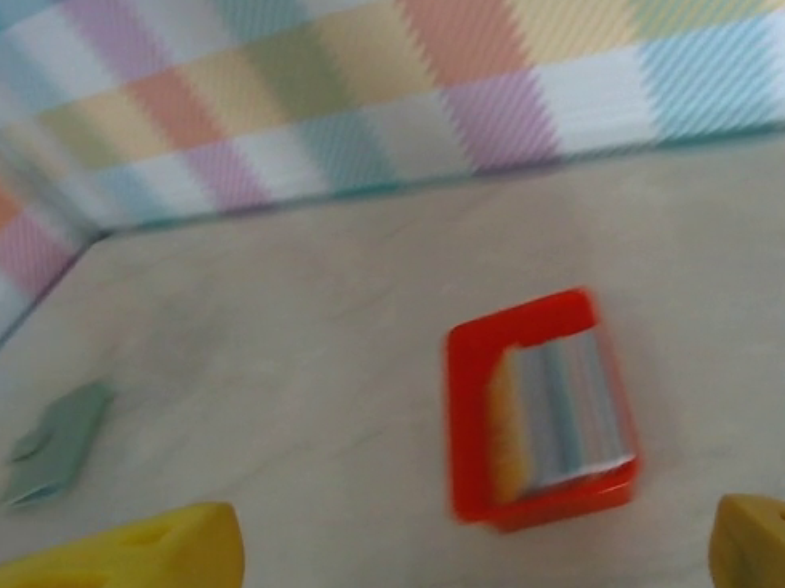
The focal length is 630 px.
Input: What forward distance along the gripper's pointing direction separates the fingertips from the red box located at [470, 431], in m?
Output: 0.219 meters
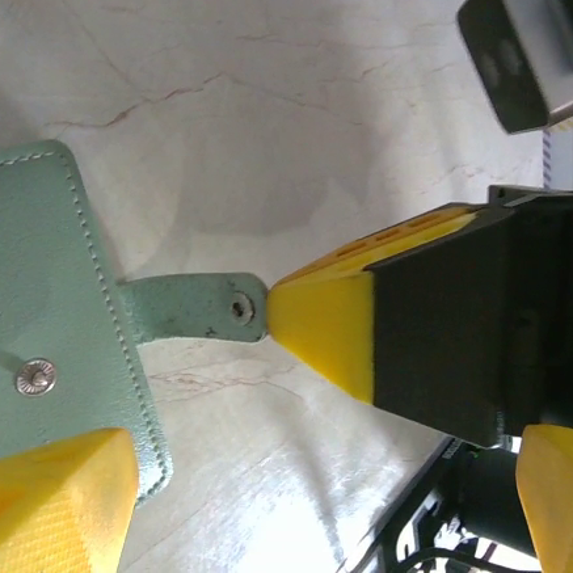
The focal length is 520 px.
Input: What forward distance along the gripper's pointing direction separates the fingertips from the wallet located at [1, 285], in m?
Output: 0.044 meters
